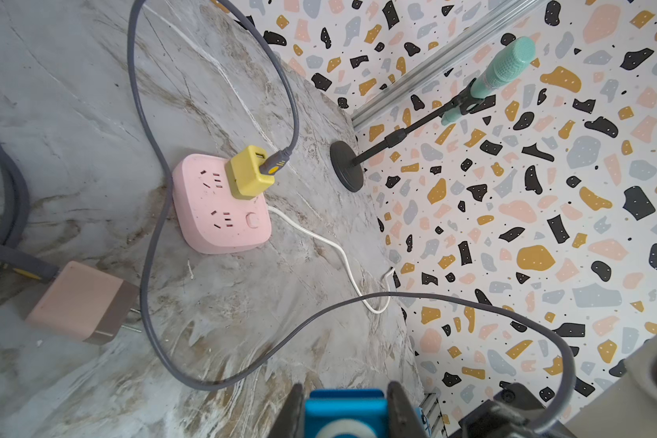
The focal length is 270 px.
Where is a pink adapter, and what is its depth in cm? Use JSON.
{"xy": [224, 224], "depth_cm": 27.6}
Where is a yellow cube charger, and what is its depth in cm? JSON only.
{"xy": [248, 183], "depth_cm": 27.8}
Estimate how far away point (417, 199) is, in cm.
69.0
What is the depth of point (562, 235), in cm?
53.5
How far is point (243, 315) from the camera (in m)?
0.30
